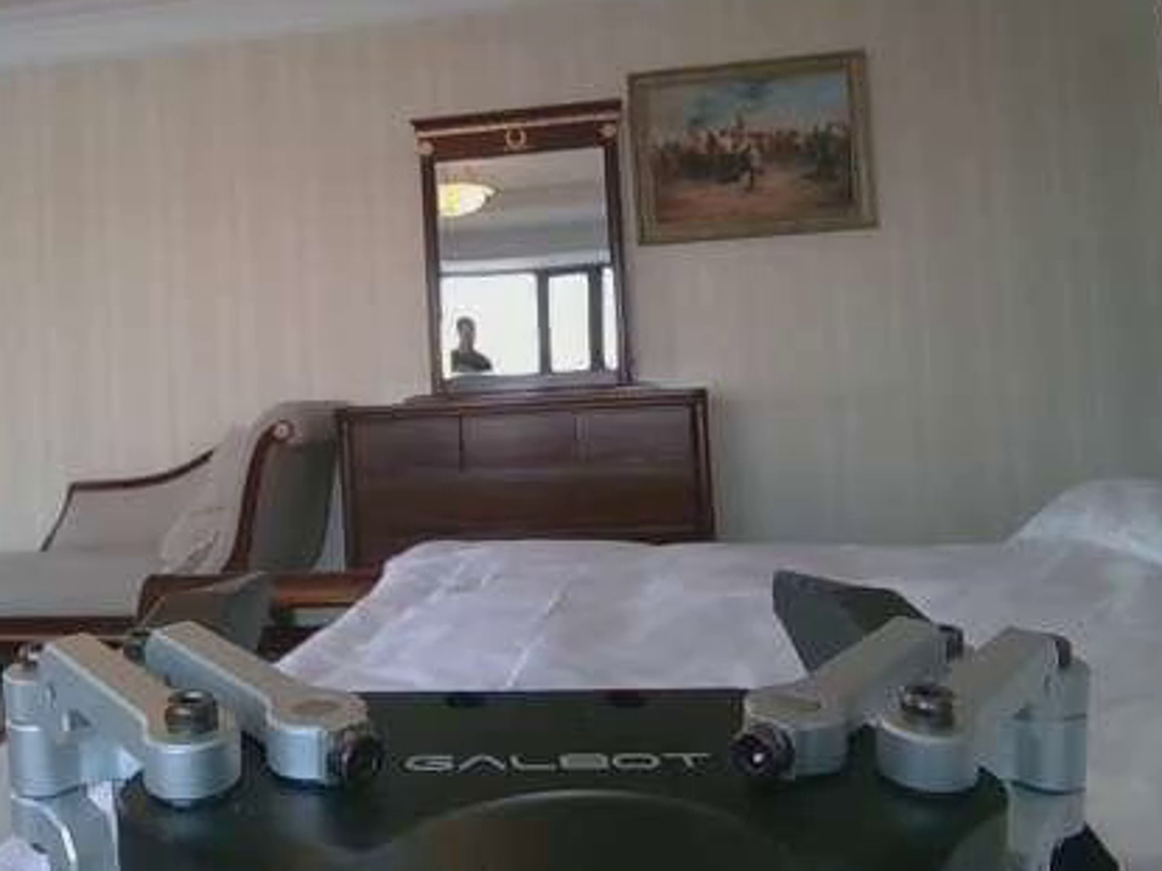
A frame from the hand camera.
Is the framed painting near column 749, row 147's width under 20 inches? No.
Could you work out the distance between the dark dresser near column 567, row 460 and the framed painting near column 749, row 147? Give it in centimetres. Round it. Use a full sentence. The vector from the dark dresser near column 567, row 460 to the framed painting near column 749, row 147 has a length of 126 centimetres.
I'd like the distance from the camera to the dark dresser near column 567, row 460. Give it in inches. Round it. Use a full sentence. In camera coordinates, the dark dresser near column 567, row 460 has a depth of 131 inches.
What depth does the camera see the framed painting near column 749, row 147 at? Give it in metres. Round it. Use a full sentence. The distance from the camera to the framed painting near column 749, row 147 is 3.71 metres.
